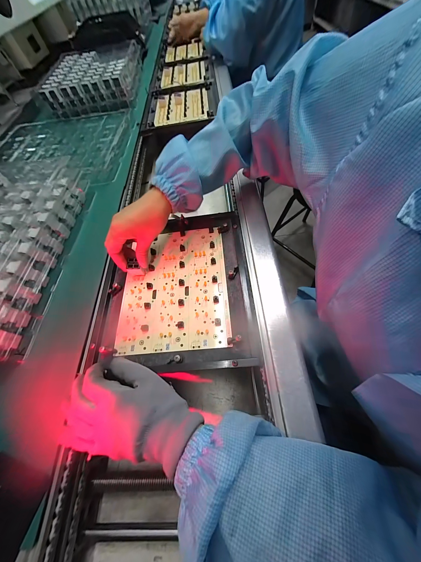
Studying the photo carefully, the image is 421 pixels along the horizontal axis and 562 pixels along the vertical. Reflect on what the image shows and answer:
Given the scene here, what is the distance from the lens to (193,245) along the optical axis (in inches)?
14.28

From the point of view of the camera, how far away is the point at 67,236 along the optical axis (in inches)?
15.83

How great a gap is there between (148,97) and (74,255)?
0.65 meters

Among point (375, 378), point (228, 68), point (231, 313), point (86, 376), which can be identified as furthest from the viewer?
point (228, 68)

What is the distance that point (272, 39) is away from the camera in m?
0.78

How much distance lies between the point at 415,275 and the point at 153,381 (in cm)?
26.9

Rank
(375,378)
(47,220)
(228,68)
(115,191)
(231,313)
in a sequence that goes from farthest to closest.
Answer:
(228,68)
(115,191)
(47,220)
(231,313)
(375,378)

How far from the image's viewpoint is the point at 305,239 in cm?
116.9

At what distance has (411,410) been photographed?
0.557ft

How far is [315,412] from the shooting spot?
21.8cm

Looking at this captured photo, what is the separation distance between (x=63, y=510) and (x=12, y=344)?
0.21 meters

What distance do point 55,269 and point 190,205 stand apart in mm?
272

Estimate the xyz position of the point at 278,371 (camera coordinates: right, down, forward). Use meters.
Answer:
(0.081, 0.107, 0.241)

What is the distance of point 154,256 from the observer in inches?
14.28

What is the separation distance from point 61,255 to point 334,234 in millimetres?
447

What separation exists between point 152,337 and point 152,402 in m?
0.10

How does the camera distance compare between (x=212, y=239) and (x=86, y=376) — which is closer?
(x=86, y=376)

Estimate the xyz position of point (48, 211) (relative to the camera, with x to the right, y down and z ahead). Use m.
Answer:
(-0.297, -0.126, 0.370)

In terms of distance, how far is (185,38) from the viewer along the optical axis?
0.95 meters

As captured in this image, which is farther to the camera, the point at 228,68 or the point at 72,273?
the point at 228,68

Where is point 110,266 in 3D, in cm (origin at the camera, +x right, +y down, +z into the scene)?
(-16.5, -2.4, 33.5)

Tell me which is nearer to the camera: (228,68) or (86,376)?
(86,376)

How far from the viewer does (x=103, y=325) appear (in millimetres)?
303
